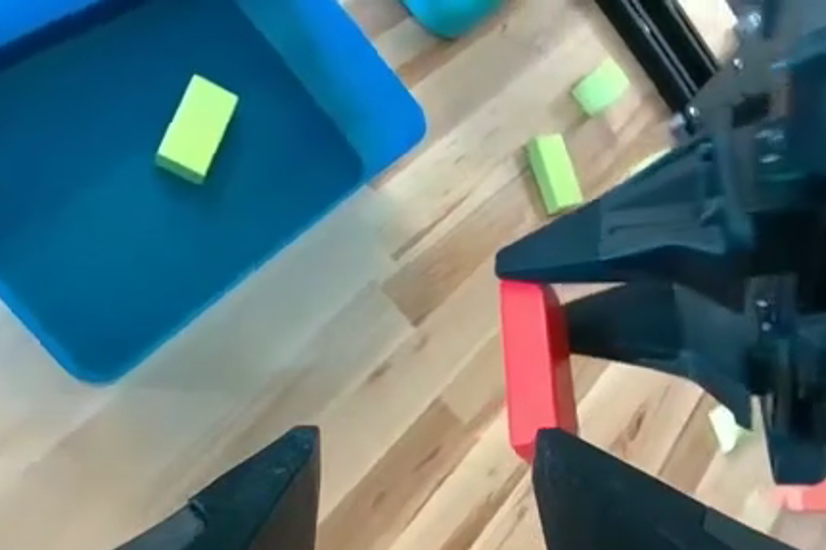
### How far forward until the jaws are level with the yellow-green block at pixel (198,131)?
About 29.5 cm along the axis.

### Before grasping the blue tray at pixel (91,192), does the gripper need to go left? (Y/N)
Y.

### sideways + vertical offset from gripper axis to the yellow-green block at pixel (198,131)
Shift 12.1 cm left and 5.3 cm up.

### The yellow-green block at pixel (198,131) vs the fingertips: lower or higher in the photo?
In the photo, the yellow-green block at pixel (198,131) appears higher than the fingertips.

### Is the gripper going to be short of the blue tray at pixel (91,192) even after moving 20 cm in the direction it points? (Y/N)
Y.

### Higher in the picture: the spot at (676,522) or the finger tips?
In the picture, the finger tips appear higher than the spot at (676,522).

